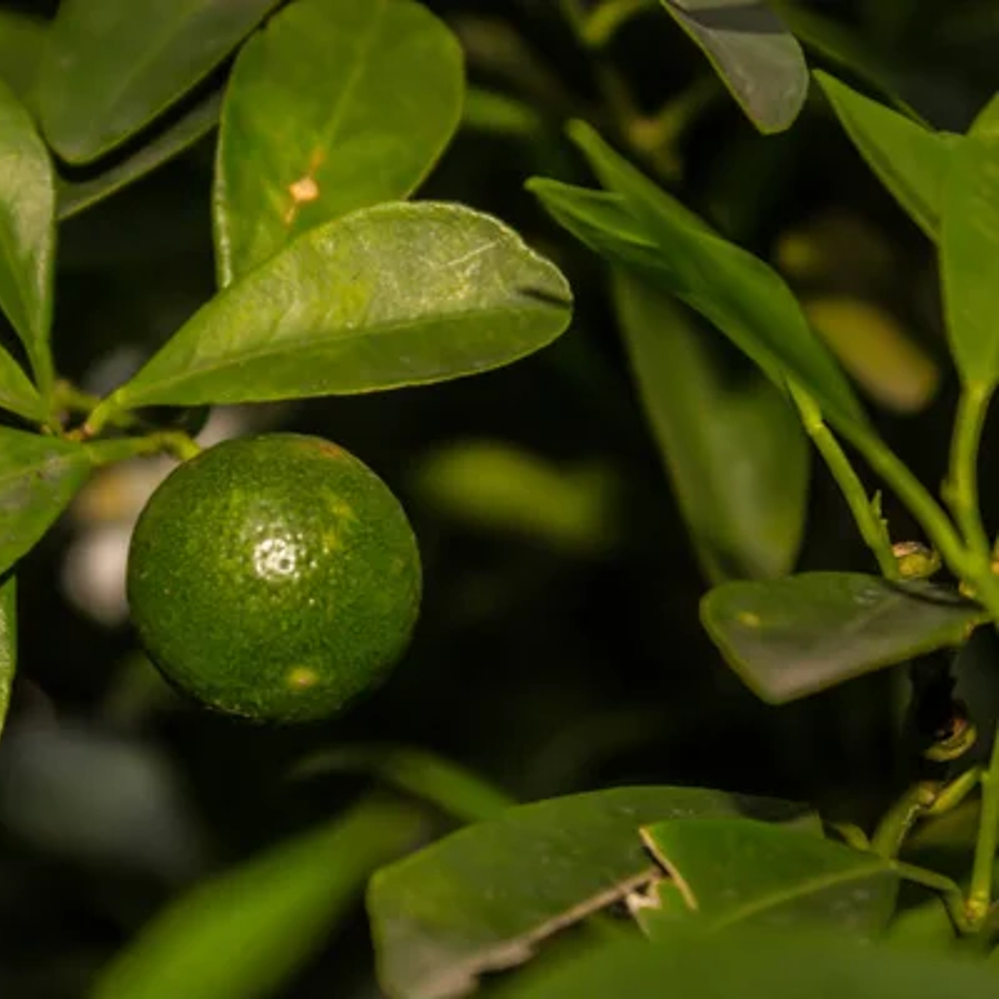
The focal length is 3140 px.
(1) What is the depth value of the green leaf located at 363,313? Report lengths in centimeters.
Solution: Its depth is about 33.6 cm.
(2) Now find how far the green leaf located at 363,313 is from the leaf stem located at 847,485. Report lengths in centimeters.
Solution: About 5.4 cm, straight-line.
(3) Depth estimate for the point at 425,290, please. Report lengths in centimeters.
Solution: The depth is 33.5 cm.
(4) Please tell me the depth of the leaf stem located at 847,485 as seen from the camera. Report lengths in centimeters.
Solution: About 32.3 cm.
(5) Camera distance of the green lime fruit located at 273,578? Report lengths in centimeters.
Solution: I'd say 33.4 cm.
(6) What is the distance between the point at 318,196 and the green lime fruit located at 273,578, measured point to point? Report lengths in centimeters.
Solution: It's about 4.7 cm.
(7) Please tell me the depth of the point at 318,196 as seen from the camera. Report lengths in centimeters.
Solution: 35.4 cm from the camera.
